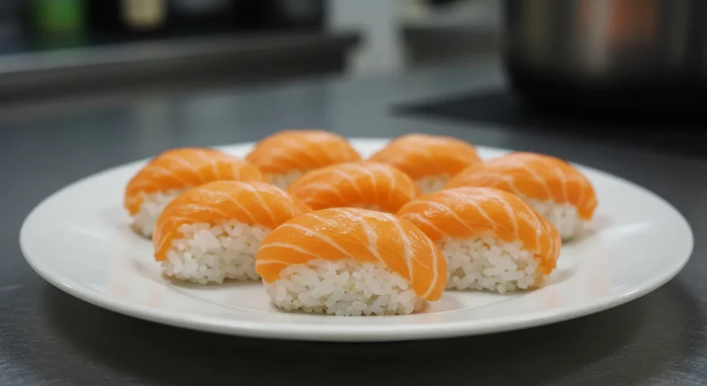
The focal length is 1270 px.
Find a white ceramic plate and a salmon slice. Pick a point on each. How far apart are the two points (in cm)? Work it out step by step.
White ceramic plate: pixel (139, 288), depth: about 42.5 cm
Salmon slice: pixel (355, 246), depth: about 41.9 cm
Gap in the image plane: about 7.4 cm
Depth gap = 42.5 - 41.9 = 0.6 cm
Total distance = sqrt(gap in the image plane^2 + depth gap^2) = sqrt(7.4^2 + 0.6^2) = 7.4 cm
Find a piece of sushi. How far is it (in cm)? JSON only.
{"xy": [350, 264], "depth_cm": 42.1}
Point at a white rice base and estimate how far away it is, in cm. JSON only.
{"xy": [343, 290], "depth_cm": 41.7}
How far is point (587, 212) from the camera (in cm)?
51.8
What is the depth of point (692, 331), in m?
0.418
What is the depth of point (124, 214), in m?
0.537
